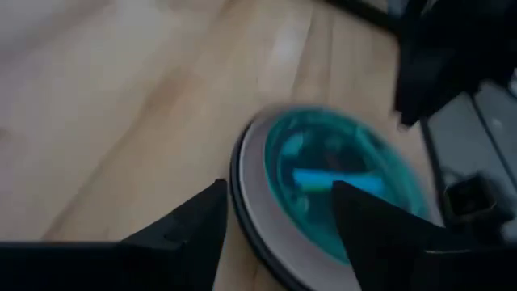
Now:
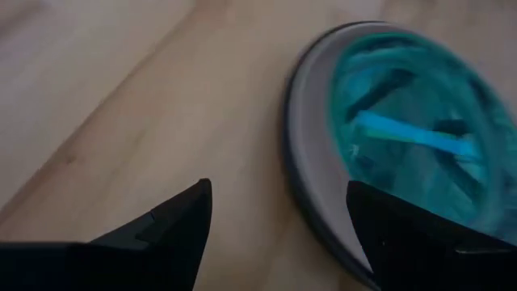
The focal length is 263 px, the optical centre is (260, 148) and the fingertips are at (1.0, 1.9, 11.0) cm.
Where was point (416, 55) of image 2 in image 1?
[326, 120]
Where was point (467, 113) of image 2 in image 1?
[370, 156]
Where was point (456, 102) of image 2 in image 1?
[361, 150]
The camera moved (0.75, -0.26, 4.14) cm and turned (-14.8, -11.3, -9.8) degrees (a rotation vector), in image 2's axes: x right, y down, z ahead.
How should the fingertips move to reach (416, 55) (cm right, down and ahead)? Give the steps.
Same point in image 1: (326, 120)
Lens distortion: small, but the parallax is too slight for a reliable depth
Estimated depth ≈ 19.3 cm
Right of the camera ≈ 11.6 cm
Down from the camera ≈ -6.9 cm
From the fingertips = (right, down, depth) - fingertips = (11.6, -6.9, 19.3) - (1.0, 1.9, 11.0) = (10.6, -8.8, 8.3) cm
Is that point where the fingertips would close? no
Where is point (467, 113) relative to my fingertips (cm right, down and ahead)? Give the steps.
Same point in image 1: (370, 156)
Lens distortion: small, but the parallax is too slight for a reliable depth
Estimated depth ≈ 19.5 cm
Right of the camera ≈ 15.6 cm
Down from the camera ≈ -2.6 cm
From the fingertips = (right, down, depth) - fingertips = (15.6, -2.6, 19.5) - (1.0, 1.9, 11.0) = (14.6, -4.5, 8.5) cm
Is that point where the fingertips would close? no
